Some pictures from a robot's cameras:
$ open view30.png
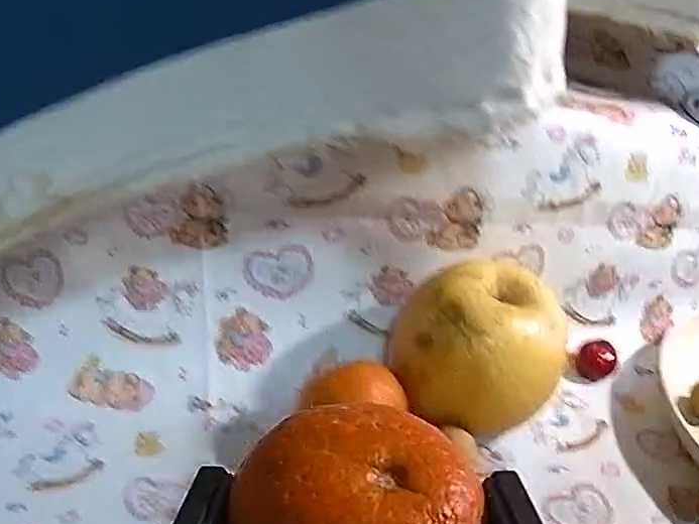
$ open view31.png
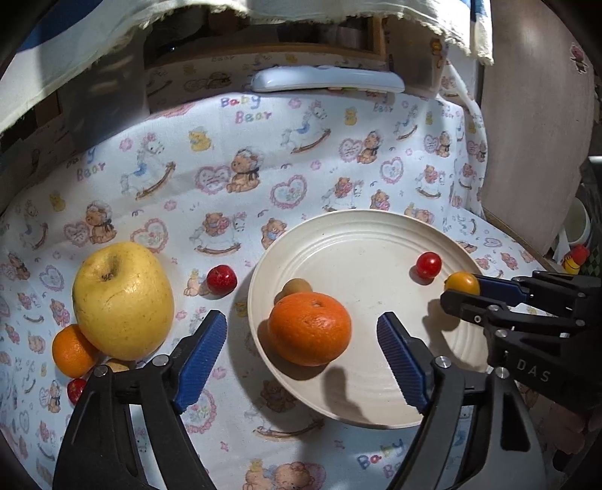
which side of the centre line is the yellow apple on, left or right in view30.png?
Right

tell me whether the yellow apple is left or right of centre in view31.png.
Left

